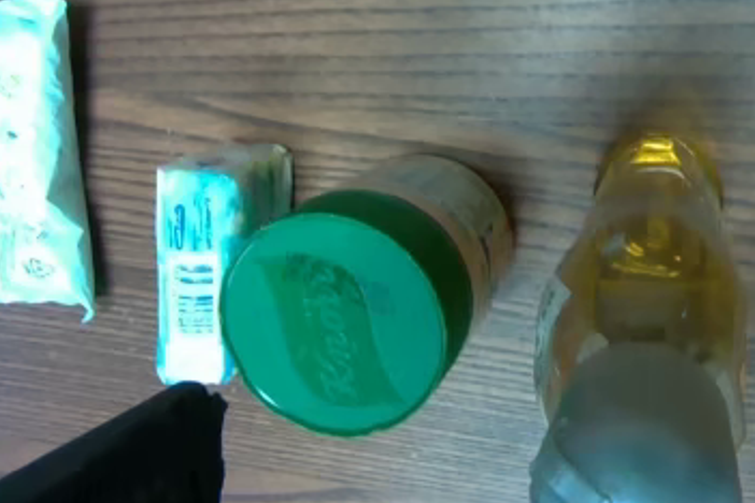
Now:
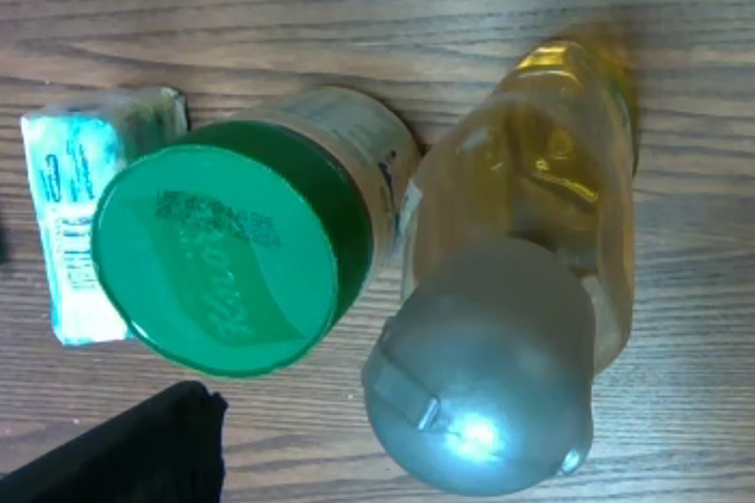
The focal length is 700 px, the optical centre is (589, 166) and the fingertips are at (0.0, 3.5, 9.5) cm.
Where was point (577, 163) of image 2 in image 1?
[706, 269]
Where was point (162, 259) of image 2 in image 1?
[282, 316]
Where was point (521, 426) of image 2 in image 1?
out of view
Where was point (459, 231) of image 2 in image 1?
[600, 328]
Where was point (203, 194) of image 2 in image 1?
[328, 259]
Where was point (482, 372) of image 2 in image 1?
[649, 477]
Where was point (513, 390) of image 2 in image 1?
[674, 494]
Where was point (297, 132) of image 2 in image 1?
[415, 205]
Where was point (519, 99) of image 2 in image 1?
[649, 202]
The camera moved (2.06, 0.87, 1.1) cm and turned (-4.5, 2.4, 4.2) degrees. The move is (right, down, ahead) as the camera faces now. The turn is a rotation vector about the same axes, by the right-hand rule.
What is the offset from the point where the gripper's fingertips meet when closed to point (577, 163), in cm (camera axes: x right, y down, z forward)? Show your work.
Match in image 1: (706, 269)
Lens distortion: small
Corrected for the turn = (706, 269) rotated by (4.5, -2.4, -4.2) degrees = (680, 205)
Parallax in x = 680 − 577 = 103 px
Pixels from centre = 680 − 589 = 91 px
Depth = (focal length × move right − pixels from centre × move ahead) / parallax = (700 × 2.06 − 91 × 1.1) / 103 = (1442 − 100.1) / 103 = 1341.9 / 103 = 13.0 cm
Right of the camera = (x − centre x) × depth / focal length = (577 − 589) × 13.0 / 700 = -0.2 cm
Down from the camera = (y − centre y) × depth / focal length = (163 − 166) × 13.0 / 700 = -0.1 cm
From the fingertips = (right, down, depth) − fingertips = (-0.2, -0.1, 13.0) − (0.0, 3.5, 9.5) = (-0.2, -3.6, 3.5) cm
Between the fingers? no
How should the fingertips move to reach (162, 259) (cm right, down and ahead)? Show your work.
Match in image 1: (282, 316)
Lens distortion: small
Corrected for the turn = (282, 316) rotated by (4.5, -2.4, -4.2) degrees = (261, 285)
Parallax in x = 261 − 162 = 99 px
Pixels from centre = 261 − 589 = -328 px
Depth = (focal length × move right − pixels from centre × move ahead) / parallax = (700 × 2.06 − (-328) × 1.1) / 99 = (1442 − (-360.8)) / 99 = 1802.8 / 99 = 18.2 cm
Right of the camera = (x − centre x) × depth / focal length = (162 − 589) × 18.2 / 700 = -11.1 cm
Down from the camera = (y − centre y) × depth / focal length = (259 − 166) × 18.2 / 700 = 2.4 cm
From the fingertips = (right, down, depth) − fingertips = (-11.1, 2.4, 18.2) − (0.0, 3.5, 9.5) = (-11.1, -1.1, 8.7) cm
Between the fingers? no
